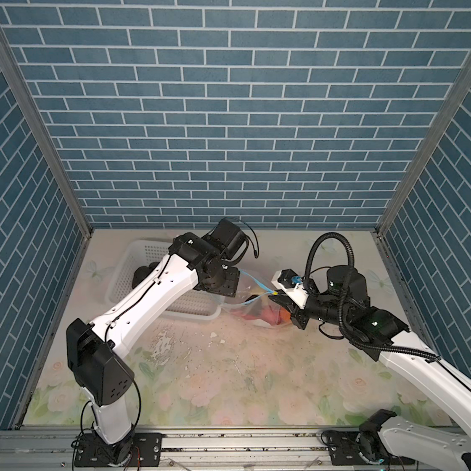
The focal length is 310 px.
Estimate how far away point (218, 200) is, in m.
1.161
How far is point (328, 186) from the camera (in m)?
1.118
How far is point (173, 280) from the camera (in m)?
0.507
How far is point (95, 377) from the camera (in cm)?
45.0
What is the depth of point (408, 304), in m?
1.070
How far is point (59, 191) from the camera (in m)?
1.081
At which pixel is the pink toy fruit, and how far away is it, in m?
(272, 313), 0.791 m
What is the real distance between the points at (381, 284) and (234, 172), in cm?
64.4
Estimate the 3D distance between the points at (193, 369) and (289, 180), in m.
0.706
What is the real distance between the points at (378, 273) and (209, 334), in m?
0.646
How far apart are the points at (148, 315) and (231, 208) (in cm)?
77.5
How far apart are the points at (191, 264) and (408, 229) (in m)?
0.944
